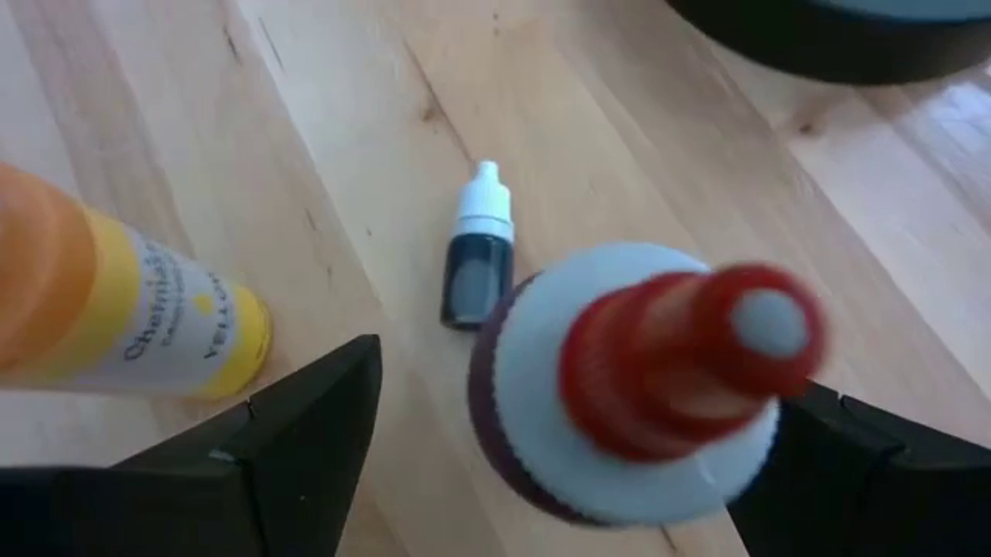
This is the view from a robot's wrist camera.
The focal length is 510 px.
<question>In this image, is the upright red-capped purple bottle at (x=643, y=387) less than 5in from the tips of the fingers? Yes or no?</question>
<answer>yes</answer>
